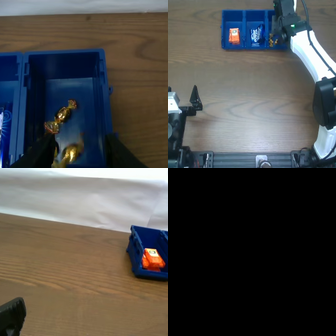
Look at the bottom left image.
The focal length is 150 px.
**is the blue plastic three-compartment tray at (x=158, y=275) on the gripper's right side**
yes

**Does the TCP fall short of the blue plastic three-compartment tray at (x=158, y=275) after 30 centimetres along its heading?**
no

